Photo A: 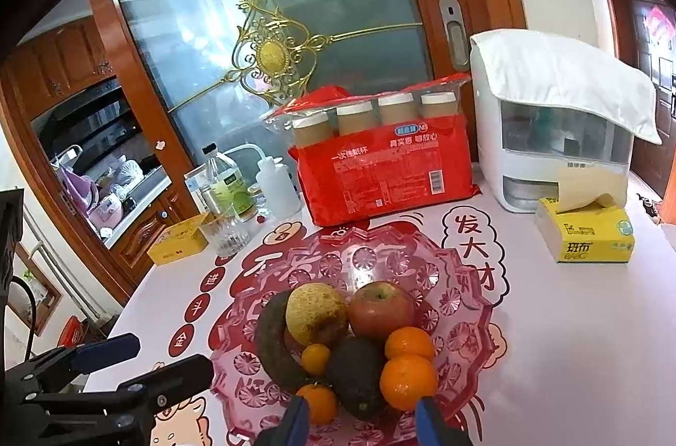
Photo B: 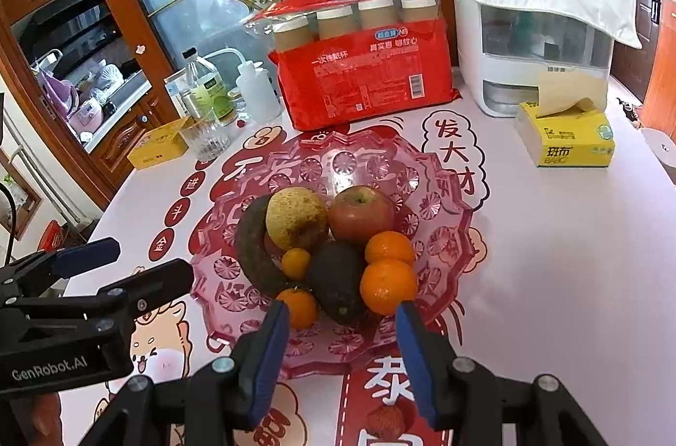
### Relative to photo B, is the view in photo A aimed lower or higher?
higher

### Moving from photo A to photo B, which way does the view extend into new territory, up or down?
down

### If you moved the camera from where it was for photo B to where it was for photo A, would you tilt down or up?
up

